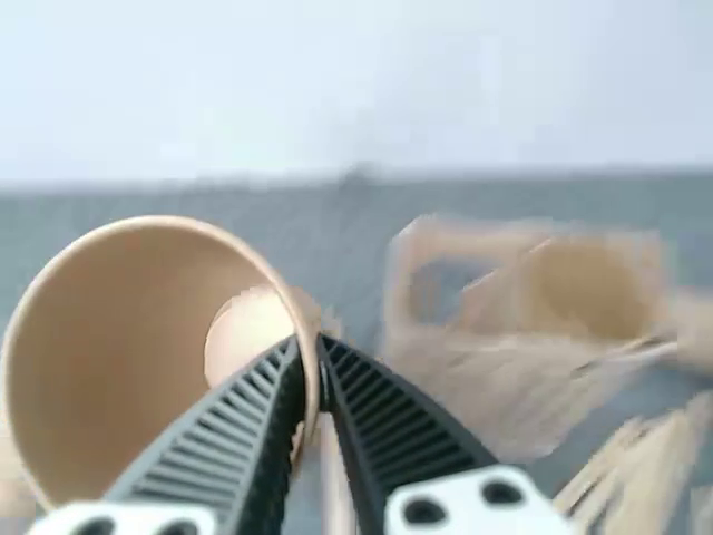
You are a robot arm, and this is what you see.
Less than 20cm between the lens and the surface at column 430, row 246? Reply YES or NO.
NO
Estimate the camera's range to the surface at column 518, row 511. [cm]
approximately 7.1cm
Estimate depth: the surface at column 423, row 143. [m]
approximately 0.525m
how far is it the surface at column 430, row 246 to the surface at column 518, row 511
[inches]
approximately 15.1in
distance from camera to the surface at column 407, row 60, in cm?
approximately 46.1cm
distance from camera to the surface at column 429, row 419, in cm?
approximately 9.7cm
